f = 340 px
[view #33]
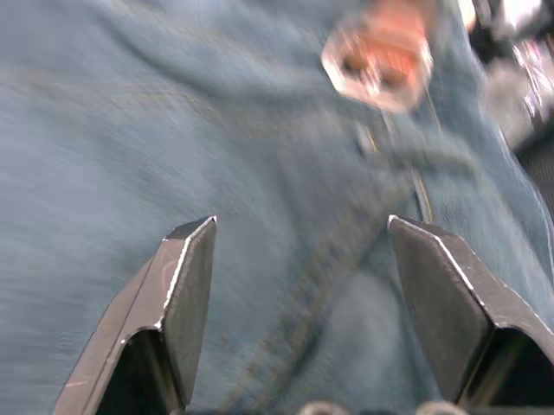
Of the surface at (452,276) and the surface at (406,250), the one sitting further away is the surface at (406,250).
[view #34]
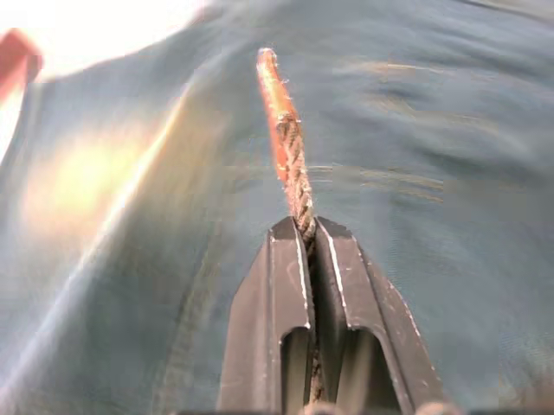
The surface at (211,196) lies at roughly 18 centimeters from the camera.
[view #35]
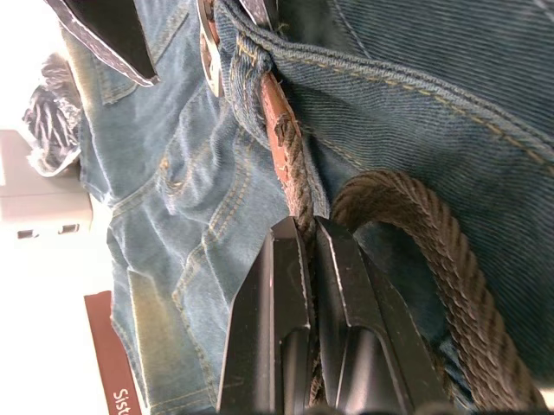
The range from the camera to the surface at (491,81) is 8 centimeters.
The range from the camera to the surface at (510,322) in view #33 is 6 centimeters.
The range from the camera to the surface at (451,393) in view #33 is 7 centimeters.
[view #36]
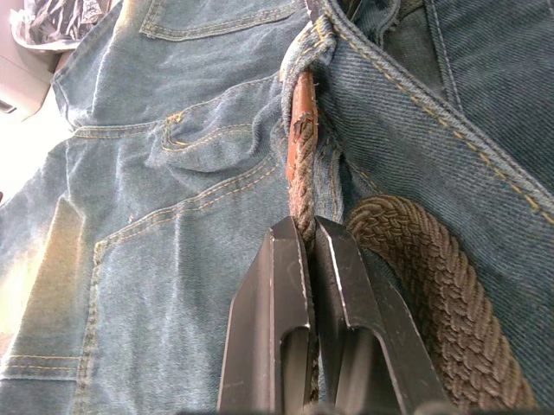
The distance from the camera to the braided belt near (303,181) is 9 centimeters.
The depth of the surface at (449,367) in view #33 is 7 centimeters.
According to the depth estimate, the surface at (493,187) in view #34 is 14 centimeters from the camera.
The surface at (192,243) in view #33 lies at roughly 8 centimeters from the camera.
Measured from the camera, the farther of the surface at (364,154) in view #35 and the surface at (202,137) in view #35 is the surface at (202,137) in view #35.
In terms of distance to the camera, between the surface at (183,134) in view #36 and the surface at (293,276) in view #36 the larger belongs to the surface at (183,134) in view #36.
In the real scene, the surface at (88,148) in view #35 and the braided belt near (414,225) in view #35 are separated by 38 centimeters, point to point.
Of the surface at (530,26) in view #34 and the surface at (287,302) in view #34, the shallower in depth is the surface at (287,302) in view #34.
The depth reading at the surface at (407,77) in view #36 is 9 centimeters.
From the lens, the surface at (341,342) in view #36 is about 6 centimeters away.
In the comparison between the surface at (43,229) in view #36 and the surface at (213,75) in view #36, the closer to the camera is the surface at (213,75) in view #36.
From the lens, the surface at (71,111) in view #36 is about 33 centimeters away.
